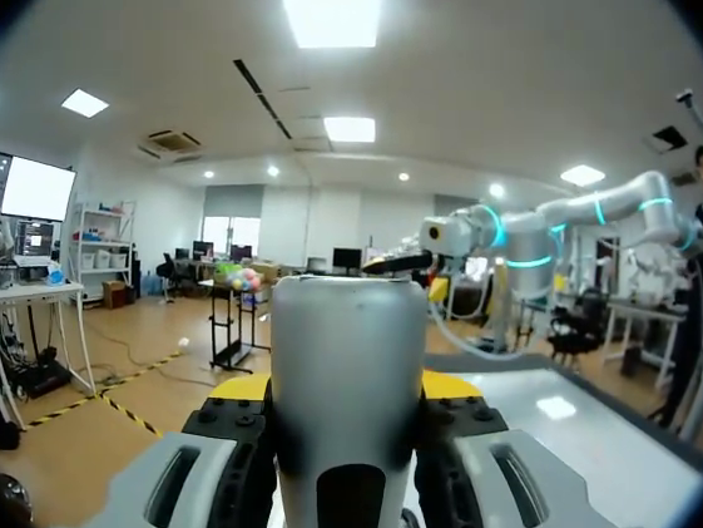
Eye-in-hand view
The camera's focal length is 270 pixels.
How far away from the viewer does the surface at [280, 182] sit?
(1) 4.9 m
(2) 2.8 m
(3) 8.5 m
(4) 1.6 m
1
Can you estimate how far the surface at [221, 142] is from the surface at [280, 182]?
(1) 1.7 m
(2) 3.4 m
(3) 2.4 m
1
Estimate the distance from the camera to the surface at [550, 128].
(1) 4.6 m
(2) 2.1 m
2
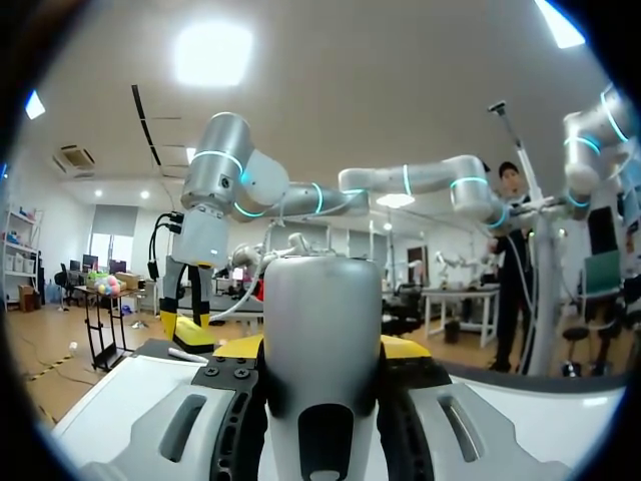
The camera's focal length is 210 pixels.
How far away from the viewer does the surface at [369, 107] sit?
(1) 2.9 m
(2) 1.2 m
(3) 1.8 m
(4) 4.5 m
3
Can you estimate how far the surface at [314, 126] is from the surface at [427, 271]?
(1) 1.5 m
(2) 2.6 m
(3) 4.6 m
(4) 0.8 m
3
Estimate the distance from the camera to the surface at [298, 160].
(1) 1.6 m
(2) 2.9 m
2
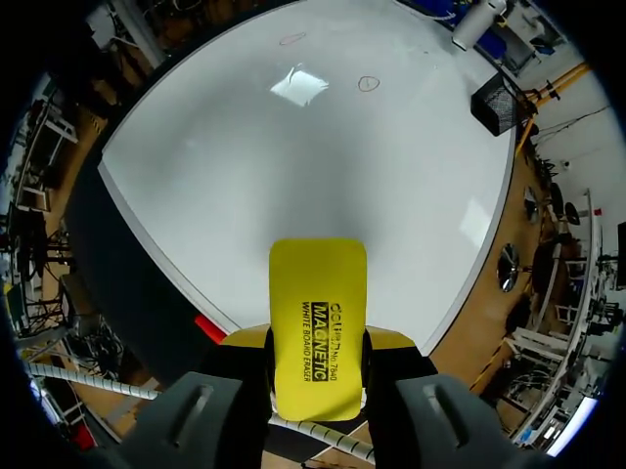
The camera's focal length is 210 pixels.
How far away from the viewer does the surface at [320, 113] sit?
(1) 0.2 m
(2) 0.4 m
1
Can you estimate how far the surface at [457, 350] is from the surface at [400, 143]?
(1) 0.4 m
(2) 0.1 m
(3) 0.2 m
(4) 0.3 m
4
Estimate the distance from the camera to the surface at [406, 265].
(1) 0.2 m
(2) 0.3 m
1
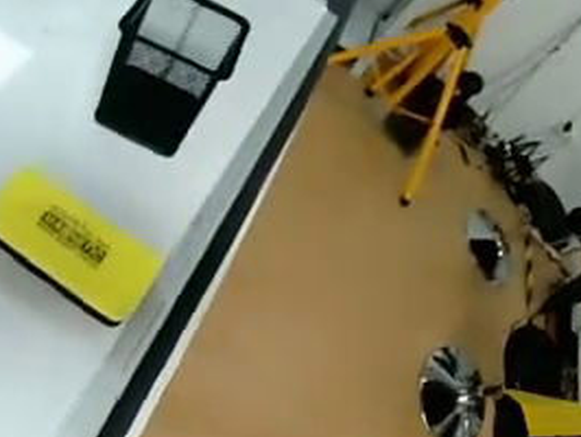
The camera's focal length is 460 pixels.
How far away from the viewer does the surface at [188, 418] sit?
(1) 1.0 m
(2) 3.1 m
(3) 1.8 m
(4) 0.6 m
1
Can you estimate how far the surface at [527, 90] is from the surface at [101, 400]?
(1) 1.3 m
(2) 2.7 m
2
Estimate the distance from the camera to the surface at [527, 90].
(1) 2.3 m
(2) 1.2 m
1
